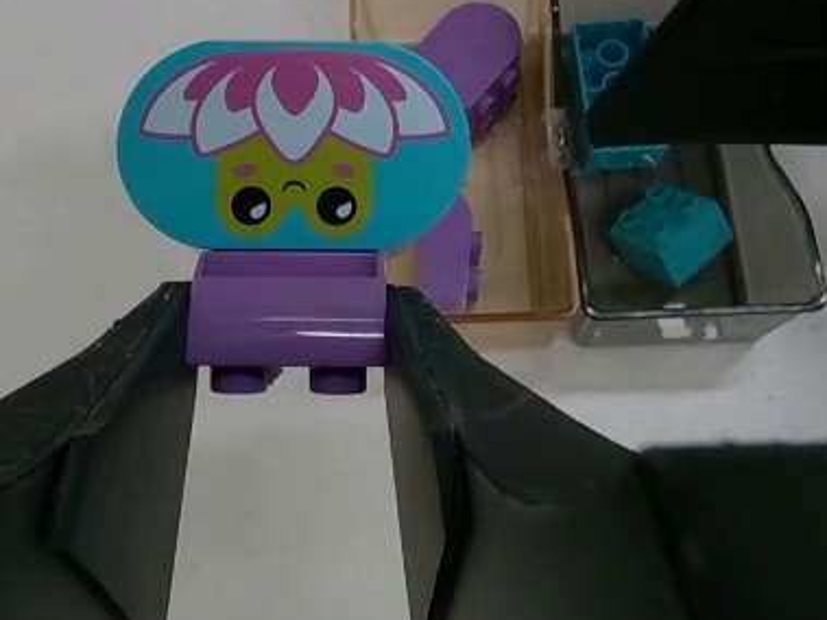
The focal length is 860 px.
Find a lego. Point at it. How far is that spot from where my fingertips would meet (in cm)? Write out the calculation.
Where the fingertips would meet: at (286, 302), depth ≈ 14.9 cm
Lego: at (675, 230), depth ≈ 32.5 cm
Ahead = object depth − fingertip depth = 32.5 − 14.9 = 17.6 cm
Right of the fingertips ≈ 14.1 cm
Down from the fingertips ≈ -0.8 cm
Distance = √(ahead² + right² + down²) = √(17.6² + 14.1² + (-0.8)²) = 22.6 cm
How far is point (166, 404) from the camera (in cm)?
12.2
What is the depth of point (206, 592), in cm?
34.0
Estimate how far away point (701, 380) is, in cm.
33.7
